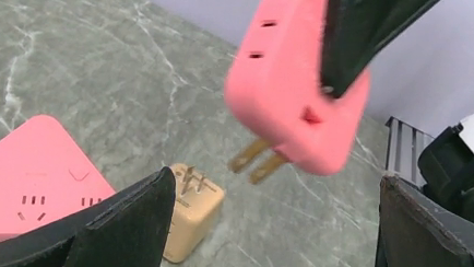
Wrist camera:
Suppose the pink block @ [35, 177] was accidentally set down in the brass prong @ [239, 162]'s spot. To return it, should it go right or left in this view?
left

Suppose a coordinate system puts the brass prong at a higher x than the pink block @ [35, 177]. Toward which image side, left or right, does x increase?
right

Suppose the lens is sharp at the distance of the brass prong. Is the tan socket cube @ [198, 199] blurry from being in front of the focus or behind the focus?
behind the focus

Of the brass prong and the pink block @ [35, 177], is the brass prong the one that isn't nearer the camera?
no

